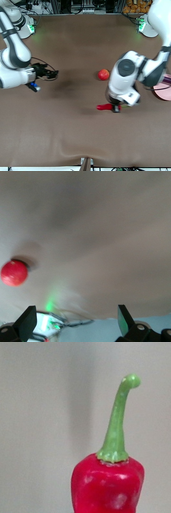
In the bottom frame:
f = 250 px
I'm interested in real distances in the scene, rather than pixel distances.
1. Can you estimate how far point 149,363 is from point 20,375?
0.177 m
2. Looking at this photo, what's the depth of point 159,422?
0.359 m
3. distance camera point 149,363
0.351 m
